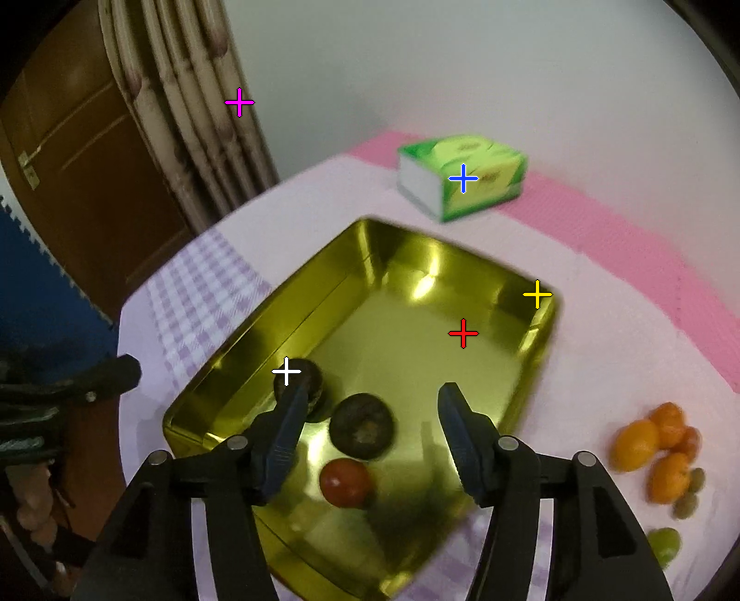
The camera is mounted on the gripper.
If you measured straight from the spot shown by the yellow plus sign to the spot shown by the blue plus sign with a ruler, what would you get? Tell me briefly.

~15.0 cm

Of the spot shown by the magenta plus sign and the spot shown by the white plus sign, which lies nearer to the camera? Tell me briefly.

The nearer one is the spot shown by the white plus sign.

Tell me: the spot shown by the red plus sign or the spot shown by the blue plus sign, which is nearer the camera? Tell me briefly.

The spot shown by the red plus sign is nearer.

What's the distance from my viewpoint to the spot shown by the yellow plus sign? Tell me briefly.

Looks like 17.4 cm.

